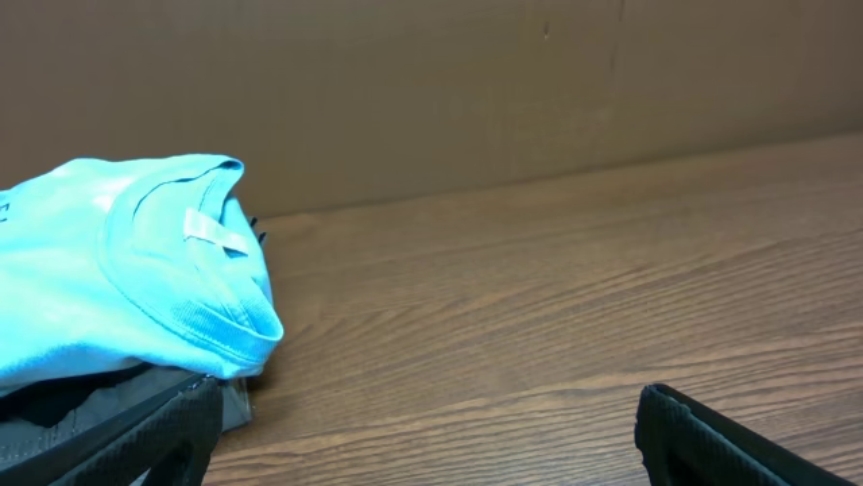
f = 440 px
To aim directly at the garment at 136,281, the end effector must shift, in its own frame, down.
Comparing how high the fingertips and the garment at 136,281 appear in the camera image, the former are lower.
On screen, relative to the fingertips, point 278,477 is lower.
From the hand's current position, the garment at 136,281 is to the left.
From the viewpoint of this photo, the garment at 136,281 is 257 mm away.
